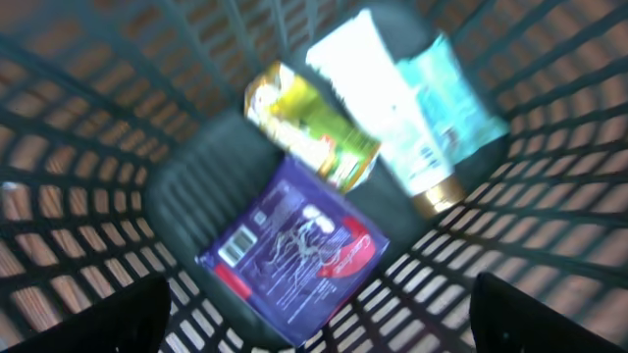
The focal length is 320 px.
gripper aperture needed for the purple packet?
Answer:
Best guess: 4.5 inches.
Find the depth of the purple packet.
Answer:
10.6 inches or so.
